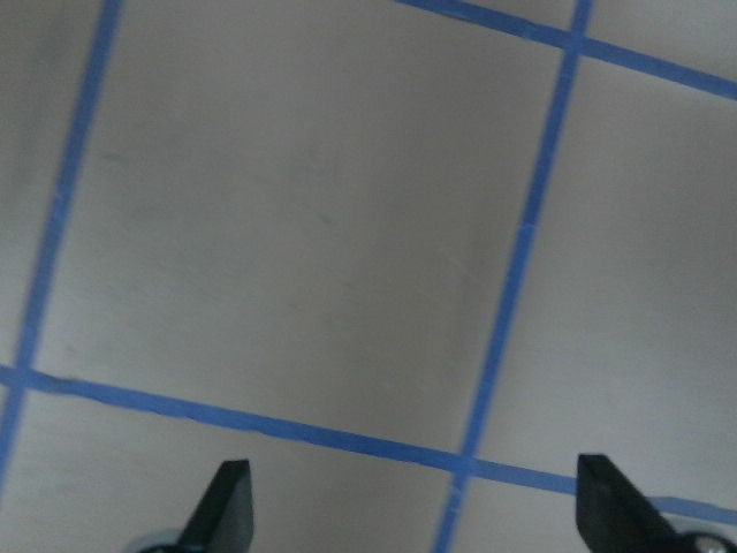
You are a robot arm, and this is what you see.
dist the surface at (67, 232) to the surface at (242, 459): 15cm
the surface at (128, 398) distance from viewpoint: 28cm
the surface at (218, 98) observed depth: 27cm
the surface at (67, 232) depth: 27cm
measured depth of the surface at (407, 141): 28cm
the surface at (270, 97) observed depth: 28cm
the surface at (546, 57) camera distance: 29cm
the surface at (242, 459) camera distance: 28cm
